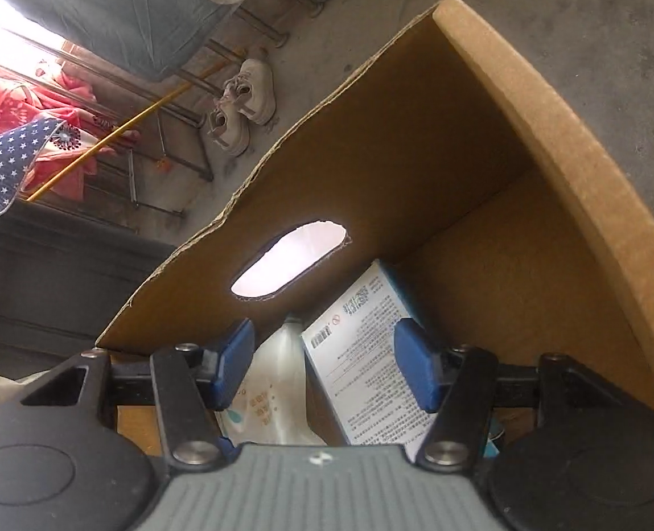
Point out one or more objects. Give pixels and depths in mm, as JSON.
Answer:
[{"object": "blue-and-white box", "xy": [361, 330], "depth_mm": 224}]

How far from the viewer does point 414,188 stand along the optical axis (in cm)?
19.1

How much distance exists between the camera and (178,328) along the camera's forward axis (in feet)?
0.839

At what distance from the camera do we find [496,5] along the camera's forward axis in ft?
2.340

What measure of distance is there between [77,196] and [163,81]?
1.751ft

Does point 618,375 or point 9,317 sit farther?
point 9,317

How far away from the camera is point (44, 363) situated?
0.683 m

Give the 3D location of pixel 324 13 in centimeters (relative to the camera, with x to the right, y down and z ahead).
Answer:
(-0.5, -73.2, 108.0)

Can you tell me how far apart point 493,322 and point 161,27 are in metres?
1.193

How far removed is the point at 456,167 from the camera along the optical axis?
18.4 centimetres

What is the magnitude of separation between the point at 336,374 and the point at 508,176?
5.49 inches

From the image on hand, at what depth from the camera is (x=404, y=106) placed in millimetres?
146

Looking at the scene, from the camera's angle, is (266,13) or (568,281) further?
(266,13)

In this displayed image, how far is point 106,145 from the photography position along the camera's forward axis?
1320 mm

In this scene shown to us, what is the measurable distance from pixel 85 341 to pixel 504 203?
84.6 cm

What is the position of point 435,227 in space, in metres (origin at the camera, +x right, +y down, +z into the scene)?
(0.059, -0.020, 0.227)

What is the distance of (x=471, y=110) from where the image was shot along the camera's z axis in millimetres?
154

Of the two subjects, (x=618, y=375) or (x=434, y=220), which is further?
(x=434, y=220)
